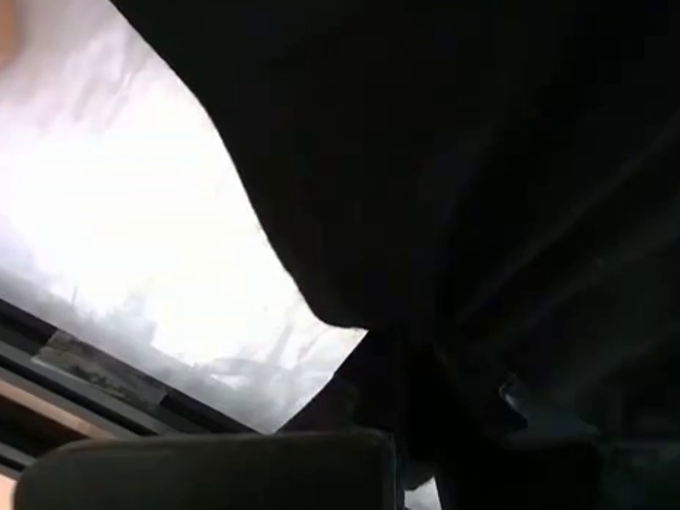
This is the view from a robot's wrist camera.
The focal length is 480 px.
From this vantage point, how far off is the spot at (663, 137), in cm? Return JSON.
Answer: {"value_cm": 14.6}
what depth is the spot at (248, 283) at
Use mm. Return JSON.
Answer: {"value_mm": 188}
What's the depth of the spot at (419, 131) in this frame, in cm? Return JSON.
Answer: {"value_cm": 14.6}
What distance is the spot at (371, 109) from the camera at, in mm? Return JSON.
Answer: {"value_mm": 145}
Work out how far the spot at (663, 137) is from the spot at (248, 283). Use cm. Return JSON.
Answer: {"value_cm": 15.4}
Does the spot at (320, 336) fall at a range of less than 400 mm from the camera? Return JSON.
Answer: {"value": true}
